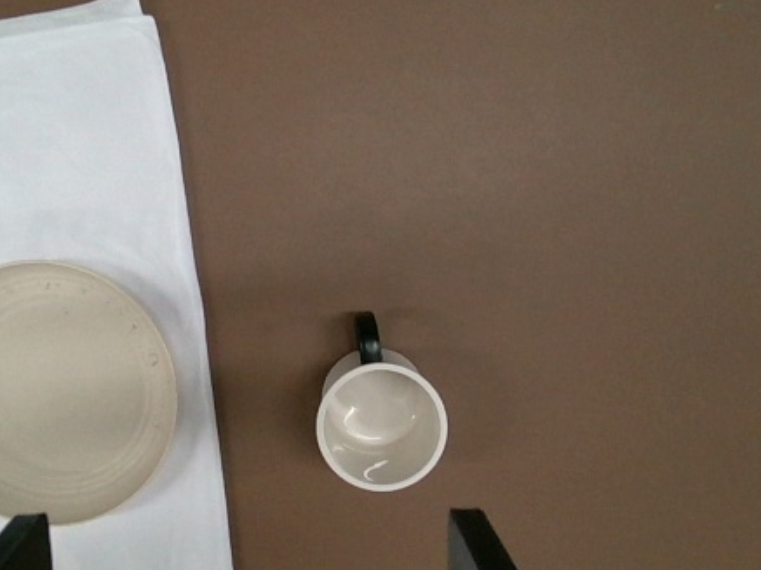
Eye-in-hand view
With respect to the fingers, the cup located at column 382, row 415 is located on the right.
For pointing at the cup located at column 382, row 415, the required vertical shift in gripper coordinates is down.
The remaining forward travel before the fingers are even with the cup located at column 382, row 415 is 39.5 centimeters.
